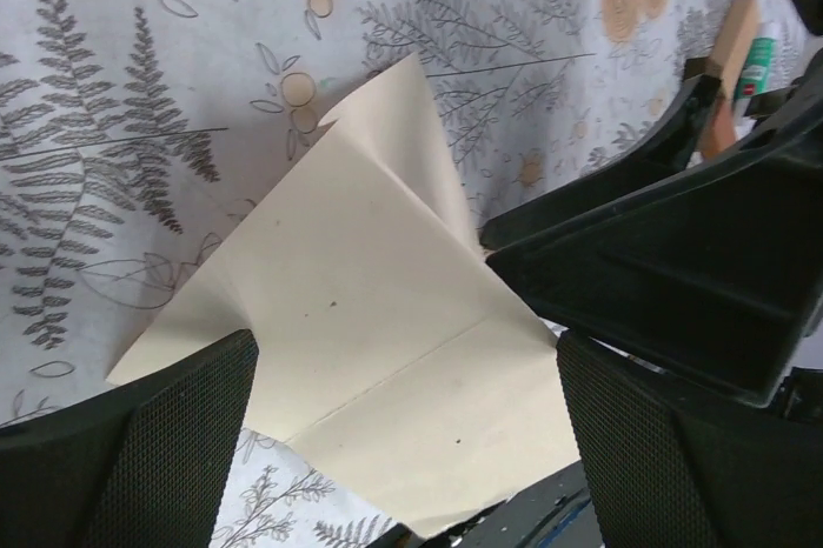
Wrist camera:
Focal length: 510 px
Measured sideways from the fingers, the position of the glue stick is 27cm right.
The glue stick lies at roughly 41cm from the camera.
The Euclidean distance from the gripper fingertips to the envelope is 2cm.
